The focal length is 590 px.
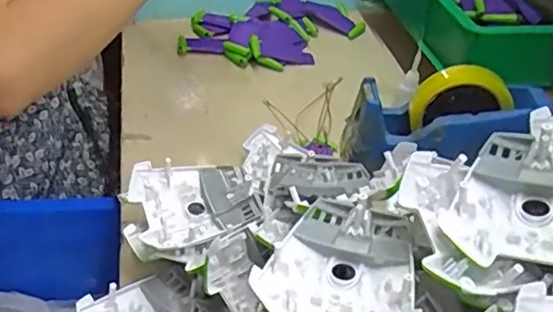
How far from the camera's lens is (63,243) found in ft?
2.234

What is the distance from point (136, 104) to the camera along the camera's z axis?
0.723 meters

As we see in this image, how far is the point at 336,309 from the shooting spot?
37.1 centimetres

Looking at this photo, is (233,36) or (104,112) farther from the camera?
(104,112)

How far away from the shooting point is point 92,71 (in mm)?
1048

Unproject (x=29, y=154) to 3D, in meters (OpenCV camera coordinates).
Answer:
(-0.316, -0.002, 0.731)

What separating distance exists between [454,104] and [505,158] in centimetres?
21.9

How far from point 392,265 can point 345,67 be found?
468mm

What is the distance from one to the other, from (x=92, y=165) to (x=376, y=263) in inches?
21.72

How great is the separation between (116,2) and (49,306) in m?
0.420

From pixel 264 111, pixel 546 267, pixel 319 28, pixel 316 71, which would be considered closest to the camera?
pixel 546 267

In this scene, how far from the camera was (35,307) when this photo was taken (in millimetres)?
699

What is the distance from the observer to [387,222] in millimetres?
427

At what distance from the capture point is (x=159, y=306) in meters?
0.489

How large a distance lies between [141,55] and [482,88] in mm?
436

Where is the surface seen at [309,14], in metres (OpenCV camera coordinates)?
(0.048, -0.215, 0.919)

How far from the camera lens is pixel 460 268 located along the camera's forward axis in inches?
14.29

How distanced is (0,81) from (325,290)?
0.274 metres

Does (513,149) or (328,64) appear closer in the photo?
(513,149)

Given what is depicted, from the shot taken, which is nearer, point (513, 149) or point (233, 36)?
point (513, 149)

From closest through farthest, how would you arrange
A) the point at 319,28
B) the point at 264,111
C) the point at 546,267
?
1. the point at 546,267
2. the point at 264,111
3. the point at 319,28

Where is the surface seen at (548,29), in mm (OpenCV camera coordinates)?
(281, -131, 650)

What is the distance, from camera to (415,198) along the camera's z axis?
398mm
